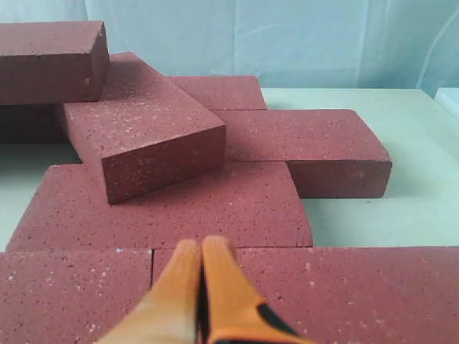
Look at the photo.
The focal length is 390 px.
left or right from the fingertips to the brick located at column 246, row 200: right
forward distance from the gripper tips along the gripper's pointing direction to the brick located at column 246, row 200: 21 centimetres
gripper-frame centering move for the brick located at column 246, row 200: 4 centimetres right; 8 centimetres down
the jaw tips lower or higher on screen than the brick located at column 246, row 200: lower
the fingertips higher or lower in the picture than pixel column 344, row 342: higher
